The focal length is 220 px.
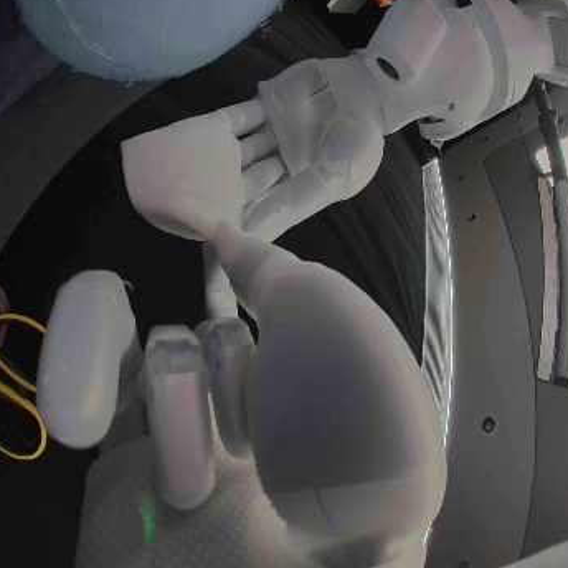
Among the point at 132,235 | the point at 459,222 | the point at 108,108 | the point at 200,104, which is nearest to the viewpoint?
the point at 108,108

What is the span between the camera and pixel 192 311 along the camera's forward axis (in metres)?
0.571

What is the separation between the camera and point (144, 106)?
0.577 metres

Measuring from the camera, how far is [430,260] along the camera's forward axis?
1.783 meters

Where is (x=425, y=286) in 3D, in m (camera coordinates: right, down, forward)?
(1.201, -0.001, 1.685)

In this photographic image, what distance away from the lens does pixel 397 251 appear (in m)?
1.428

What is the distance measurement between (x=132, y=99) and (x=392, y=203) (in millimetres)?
1697

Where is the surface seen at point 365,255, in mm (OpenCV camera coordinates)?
(442, -128, 1158)

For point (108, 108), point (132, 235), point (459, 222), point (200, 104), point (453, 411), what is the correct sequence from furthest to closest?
point (459, 222), point (453, 411), point (200, 104), point (132, 235), point (108, 108)

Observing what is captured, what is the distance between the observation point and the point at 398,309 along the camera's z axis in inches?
50.70

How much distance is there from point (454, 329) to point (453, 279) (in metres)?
0.392

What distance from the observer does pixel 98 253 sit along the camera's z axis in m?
0.432

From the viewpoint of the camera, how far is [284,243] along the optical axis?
81.8 centimetres

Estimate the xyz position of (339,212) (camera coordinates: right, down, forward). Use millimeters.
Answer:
(279, -290, 1085)

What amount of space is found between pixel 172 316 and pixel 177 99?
0.637 m

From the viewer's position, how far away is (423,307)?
158.1 cm

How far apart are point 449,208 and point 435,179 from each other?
57.9 centimetres

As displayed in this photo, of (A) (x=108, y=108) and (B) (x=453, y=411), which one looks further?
(B) (x=453, y=411)

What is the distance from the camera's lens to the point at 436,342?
135.0 centimetres

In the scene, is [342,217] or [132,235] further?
[342,217]

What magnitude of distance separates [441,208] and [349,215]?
5.390 feet

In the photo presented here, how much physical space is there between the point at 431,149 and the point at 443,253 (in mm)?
1554
